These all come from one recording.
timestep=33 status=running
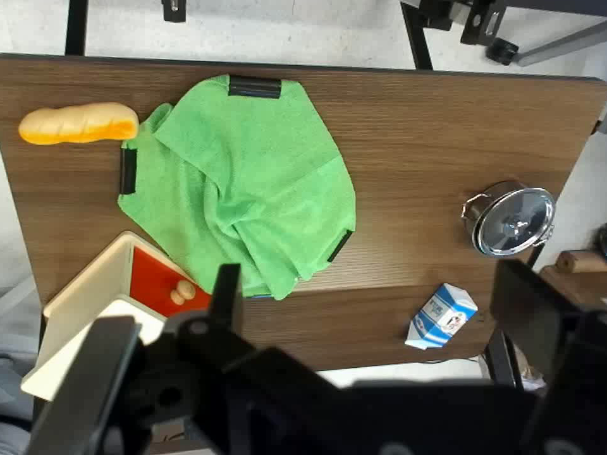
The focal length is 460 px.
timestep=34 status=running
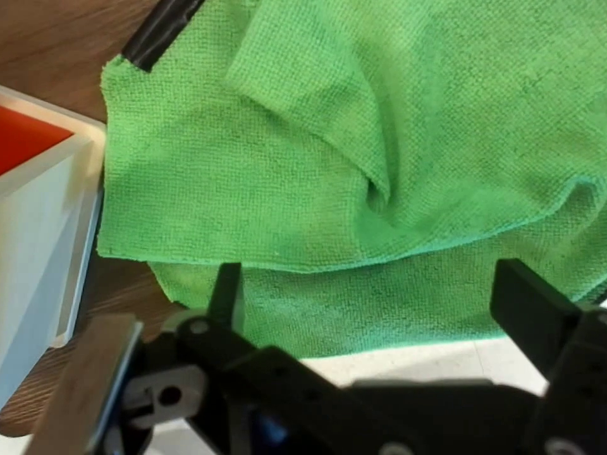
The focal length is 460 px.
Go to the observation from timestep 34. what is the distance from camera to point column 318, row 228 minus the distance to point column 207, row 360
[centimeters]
15.0

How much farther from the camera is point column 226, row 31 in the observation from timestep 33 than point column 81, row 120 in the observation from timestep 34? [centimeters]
81.2

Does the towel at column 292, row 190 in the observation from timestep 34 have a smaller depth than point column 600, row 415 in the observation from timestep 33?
no

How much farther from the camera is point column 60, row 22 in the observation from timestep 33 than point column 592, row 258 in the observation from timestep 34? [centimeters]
70.7

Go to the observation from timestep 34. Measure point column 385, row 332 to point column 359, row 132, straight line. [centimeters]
11.9

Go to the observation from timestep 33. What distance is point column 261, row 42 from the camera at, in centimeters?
108.4

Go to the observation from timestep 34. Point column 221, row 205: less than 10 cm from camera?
no

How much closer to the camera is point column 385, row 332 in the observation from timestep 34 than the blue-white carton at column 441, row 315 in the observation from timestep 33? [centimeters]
37.7

